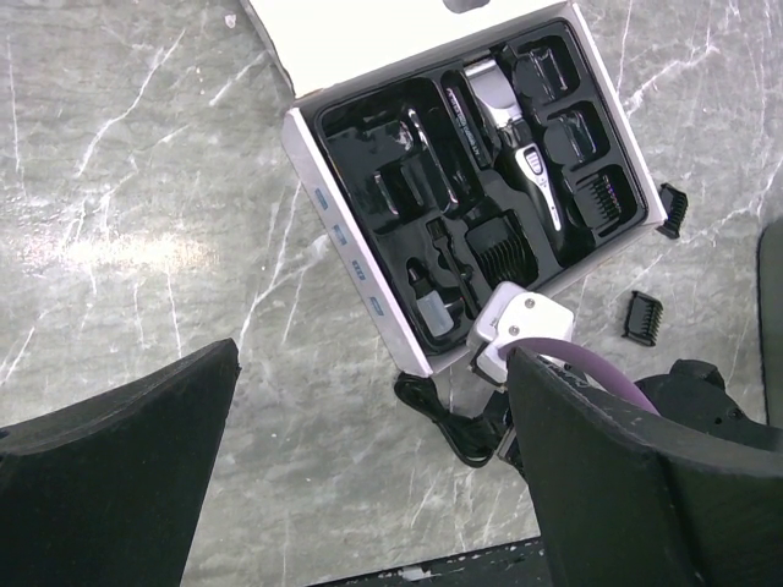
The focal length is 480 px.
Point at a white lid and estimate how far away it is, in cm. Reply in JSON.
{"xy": [327, 42], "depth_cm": 32.1}
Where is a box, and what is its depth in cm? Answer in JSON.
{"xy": [379, 72], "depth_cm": 34.1}
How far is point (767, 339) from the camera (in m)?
0.548
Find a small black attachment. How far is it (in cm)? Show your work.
Pixel: (645, 312)
Edge pixels: (638, 342), (650, 296)
Apparent size = √((650 − 638)² + (342 − 296)²) = 48 px
Physical size ≈ 4.9 cm
Distance from the camera = focal length × physical size ÷ apparent size = 480 × 4.9 ÷ 48 = 49.0 cm
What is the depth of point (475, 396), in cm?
42.1
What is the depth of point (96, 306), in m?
0.323
